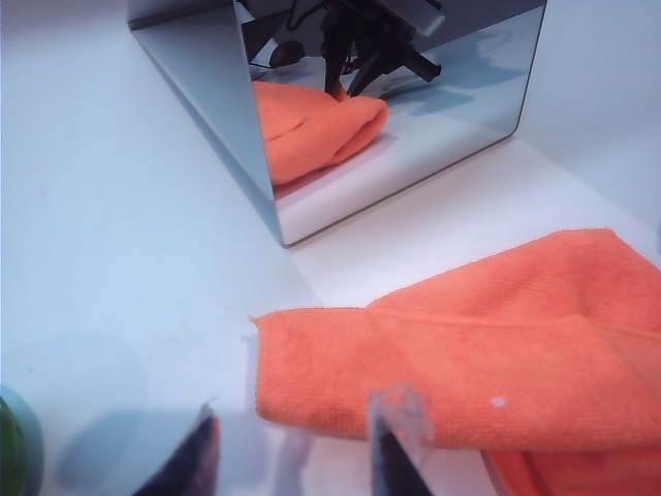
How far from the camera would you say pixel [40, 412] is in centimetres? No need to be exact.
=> 21
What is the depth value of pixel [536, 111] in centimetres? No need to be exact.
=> 36
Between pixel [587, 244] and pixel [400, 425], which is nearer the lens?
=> pixel [400, 425]
